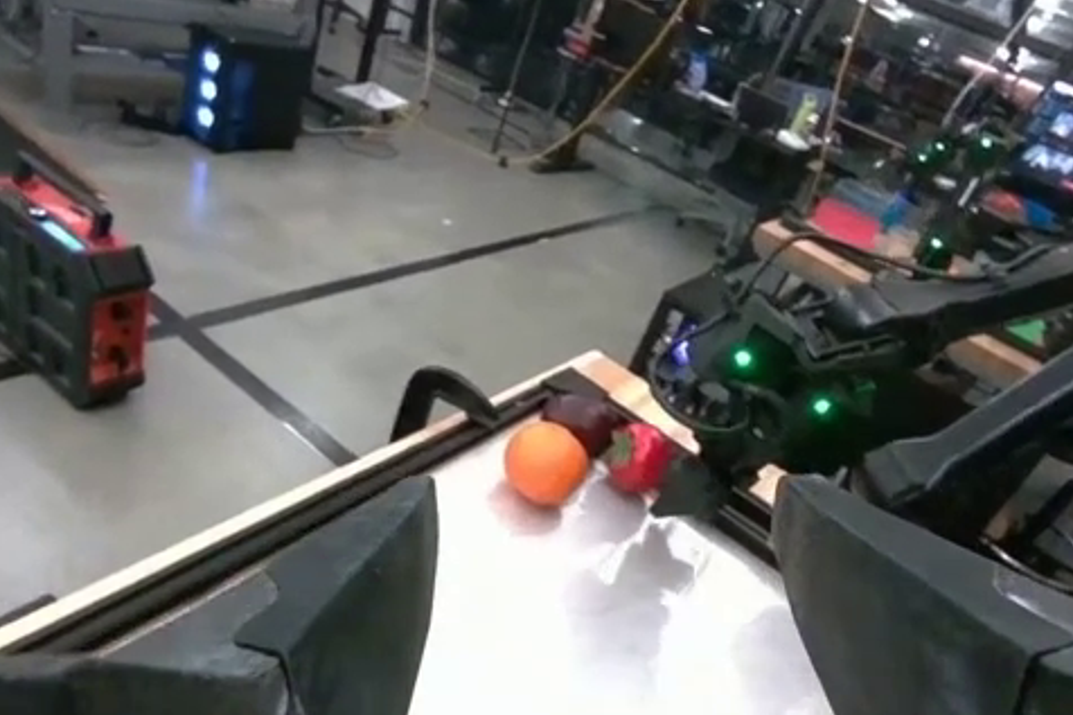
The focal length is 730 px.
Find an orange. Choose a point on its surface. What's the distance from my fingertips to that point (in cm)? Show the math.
Where the fingertips would meet: pixel (607, 514), depth ≈ 11.0 cm
Orange: pixel (544, 461), depth ≈ 64.7 cm
Forward = object depth - fingertip depth = 64.7 - 11.0 = 53.7 cm
Right of the fingertips ≈ -0.6 cm
Down from the fingertips ≈ 4.7 cm
Distance = √(forward² + right² + down²) = √(53.7² + (-0.6)² + 4.7²) = 53.9 cm
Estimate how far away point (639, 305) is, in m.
3.460
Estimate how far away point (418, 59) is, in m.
5.472
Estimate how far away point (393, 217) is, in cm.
334.3
